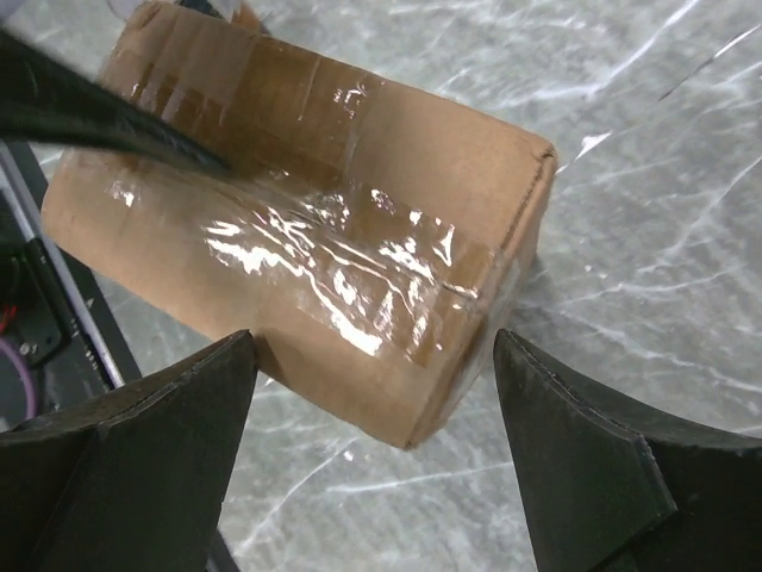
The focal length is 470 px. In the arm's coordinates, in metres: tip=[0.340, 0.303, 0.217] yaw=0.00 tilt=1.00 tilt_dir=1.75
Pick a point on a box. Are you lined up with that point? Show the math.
Box: at (366, 241)
Spot straight below the gripper: (372, 341)
Error right in the picture: about 0.002 m
Error up in the picture: about 0.030 m
Picture right, in the arm's axes = (cos(yaw), sin(yaw)) = (cos(0.00), sin(0.00)) = (1.000, 0.000)
Picture up, in the arm's axes = (-sin(yaw), cos(yaw)) = (0.000, 1.000)
Move = error right * picture right + error up * picture up = 0.002 * (1.000, 0.000) + 0.030 * (0.000, 1.000) = (0.002, 0.030) m
New position = tip + move = (0.340, 0.303) + (0.002, 0.030) = (0.342, 0.333) m
Distance to move = sqrt(0.002^2 + 0.030^2) = 0.030 m
Lined up (within 0.02 m)? 0.030 >= 0.02, so no
